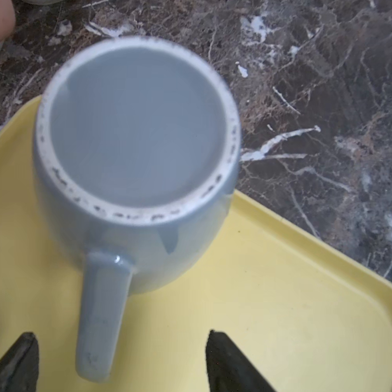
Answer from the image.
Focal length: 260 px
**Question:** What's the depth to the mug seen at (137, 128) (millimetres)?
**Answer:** Approx. 67 millimetres.

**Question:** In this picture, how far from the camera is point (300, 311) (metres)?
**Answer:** Approx. 0.168 metres.

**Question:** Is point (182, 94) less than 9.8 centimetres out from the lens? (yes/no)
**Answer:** Yes.

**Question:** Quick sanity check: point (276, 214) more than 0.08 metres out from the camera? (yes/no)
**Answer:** Yes.

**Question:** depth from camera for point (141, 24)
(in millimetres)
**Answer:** Approx. 215 millimetres.

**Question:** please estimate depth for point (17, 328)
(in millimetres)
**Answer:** Approx. 122 millimetres.

